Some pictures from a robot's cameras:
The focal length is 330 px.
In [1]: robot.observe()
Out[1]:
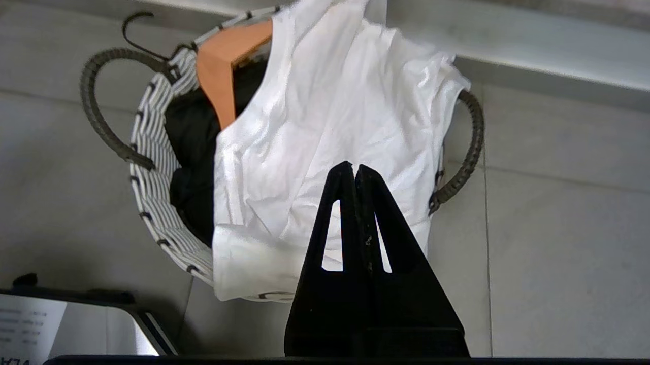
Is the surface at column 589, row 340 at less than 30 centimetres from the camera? nope
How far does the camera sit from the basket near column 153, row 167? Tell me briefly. Close to 38 centimetres.
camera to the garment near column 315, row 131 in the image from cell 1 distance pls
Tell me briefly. Roughly 37 centimetres from the viewpoint.
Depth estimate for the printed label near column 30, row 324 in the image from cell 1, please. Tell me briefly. Roughly 37 centimetres from the viewpoint.
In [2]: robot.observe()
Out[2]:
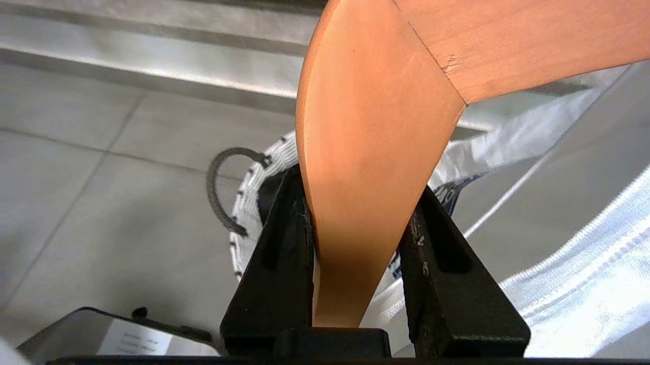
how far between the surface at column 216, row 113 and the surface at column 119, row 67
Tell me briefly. roughly 32 centimetres
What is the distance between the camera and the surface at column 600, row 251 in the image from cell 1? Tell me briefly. About 70 centimetres.
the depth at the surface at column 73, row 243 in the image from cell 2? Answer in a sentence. Its depth is about 80 centimetres.
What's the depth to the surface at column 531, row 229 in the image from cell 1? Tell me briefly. Roughly 70 centimetres.
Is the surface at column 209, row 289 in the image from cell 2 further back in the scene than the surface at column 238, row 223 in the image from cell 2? yep
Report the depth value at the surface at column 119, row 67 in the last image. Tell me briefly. Around 97 centimetres.
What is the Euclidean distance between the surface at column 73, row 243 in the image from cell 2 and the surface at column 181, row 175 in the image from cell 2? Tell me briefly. Best guess: 30 centimetres.
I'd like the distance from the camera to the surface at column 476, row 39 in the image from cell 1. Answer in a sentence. The depth is 70 centimetres.
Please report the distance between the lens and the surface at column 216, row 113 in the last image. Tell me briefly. 96 centimetres, roughly.
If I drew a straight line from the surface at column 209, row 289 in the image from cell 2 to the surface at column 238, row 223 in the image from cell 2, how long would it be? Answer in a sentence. My estimate is 35 centimetres.
